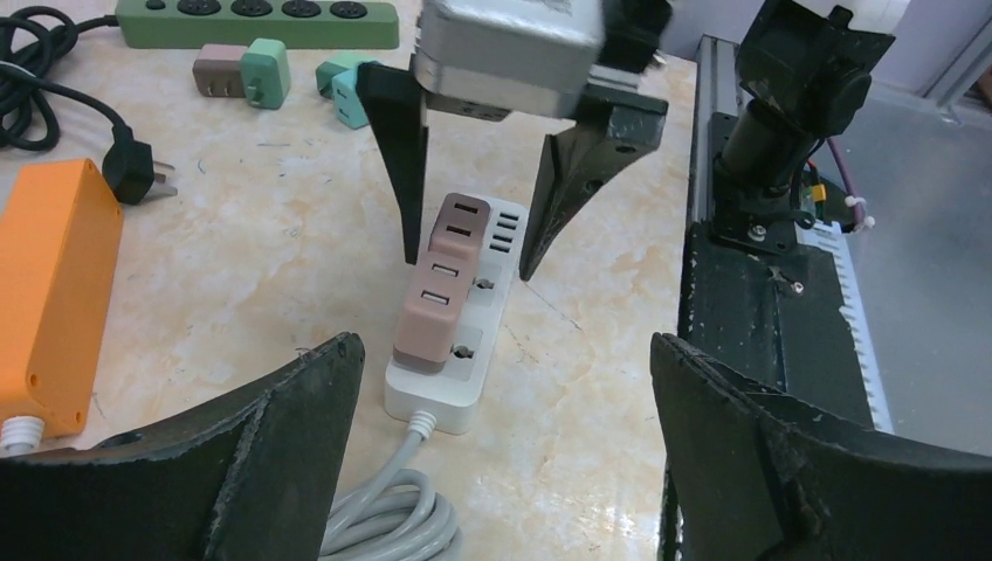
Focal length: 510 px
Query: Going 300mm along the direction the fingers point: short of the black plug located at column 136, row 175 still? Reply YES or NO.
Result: NO
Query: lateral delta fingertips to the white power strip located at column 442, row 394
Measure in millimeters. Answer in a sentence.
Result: Centering the tool tip on the white power strip located at column 442, row 394 calls for a sideways translation of 30mm left.
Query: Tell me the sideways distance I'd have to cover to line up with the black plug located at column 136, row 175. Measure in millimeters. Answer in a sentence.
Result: Measured sideways from the fingers, the position of the black plug located at column 136, row 175 is 234mm left.
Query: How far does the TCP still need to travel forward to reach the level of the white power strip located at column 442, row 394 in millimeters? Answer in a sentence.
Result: Depth-wise, along the approach, the white power strip located at column 442, row 394 lies in front of the fingers by 36mm.
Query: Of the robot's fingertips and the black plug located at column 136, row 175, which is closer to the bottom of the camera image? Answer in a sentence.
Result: The robot's fingertips are nearer the bottom of the camera image than the black plug located at column 136, row 175.
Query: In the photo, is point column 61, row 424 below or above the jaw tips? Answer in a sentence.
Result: In the photo, point column 61, row 424 is below the jaw tips.
